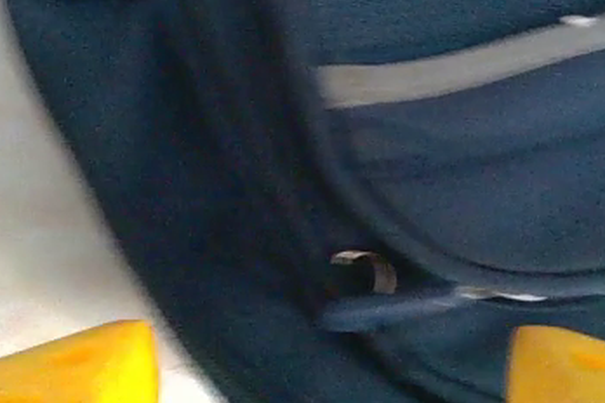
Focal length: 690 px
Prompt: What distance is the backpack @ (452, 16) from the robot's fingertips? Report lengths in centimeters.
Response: 9.3

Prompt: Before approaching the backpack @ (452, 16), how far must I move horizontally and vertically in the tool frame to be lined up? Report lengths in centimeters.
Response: 2.8 to the right, 2.1 up

